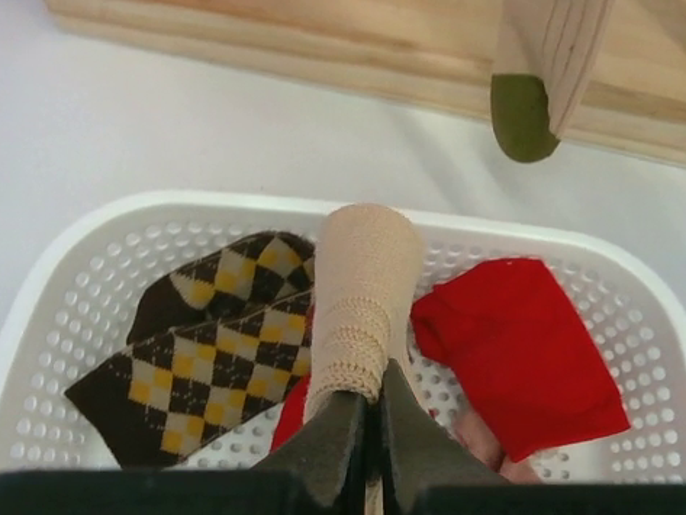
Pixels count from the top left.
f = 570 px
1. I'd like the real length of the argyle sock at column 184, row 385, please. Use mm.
Approximately 134 millimetres
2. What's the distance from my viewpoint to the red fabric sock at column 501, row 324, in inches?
Approximately 12.9 inches
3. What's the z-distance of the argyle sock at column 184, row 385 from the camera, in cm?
Approximately 32.8 centimetres
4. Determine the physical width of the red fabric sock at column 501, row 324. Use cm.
Approximately 7.9 centimetres
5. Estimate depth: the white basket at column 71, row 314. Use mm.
Approximately 305 millimetres
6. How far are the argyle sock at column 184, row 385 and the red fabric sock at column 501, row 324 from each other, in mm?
Approximately 186 millimetres
